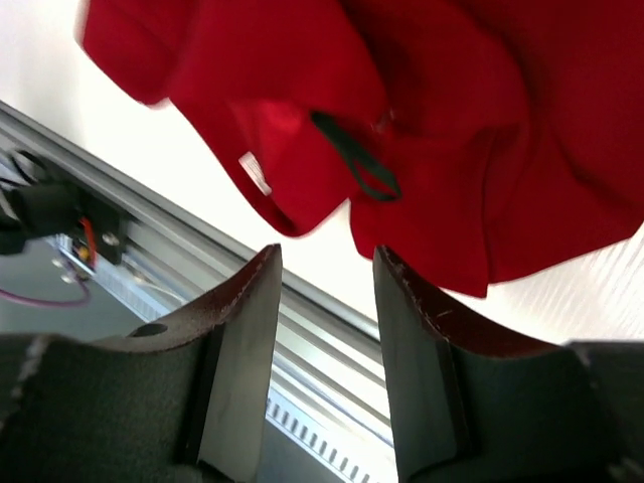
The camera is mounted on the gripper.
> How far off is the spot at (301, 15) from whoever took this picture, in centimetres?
Roughly 13.8 cm.
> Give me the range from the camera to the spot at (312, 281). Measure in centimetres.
Looks like 33.4 cm.
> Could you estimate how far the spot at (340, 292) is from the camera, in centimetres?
It's about 32.3 cm away.
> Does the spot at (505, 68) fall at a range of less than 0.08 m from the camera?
Nope.
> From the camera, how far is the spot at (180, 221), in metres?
Approximately 0.407 m.
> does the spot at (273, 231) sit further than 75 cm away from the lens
Nope.
